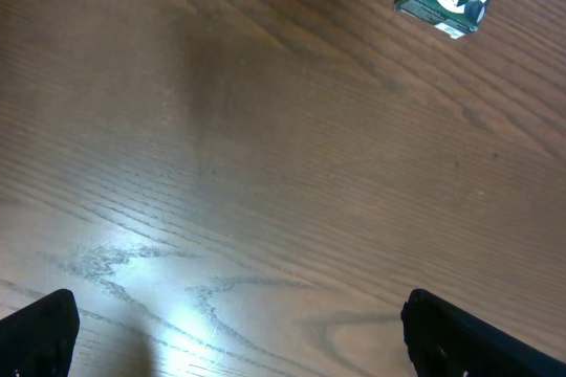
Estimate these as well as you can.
<question>How far does the hand need to go straight ahead to be even with the green box @ (x=455, y=16)? A rough figure will do.</question>
<answer>About 219 mm.</answer>
<question>Move the end effector until it points at the green box @ (x=455, y=16) — how far in each direction, sideways and vertical? A rough figure will do.</question>
<answer>Right 167 mm; up 78 mm.</answer>
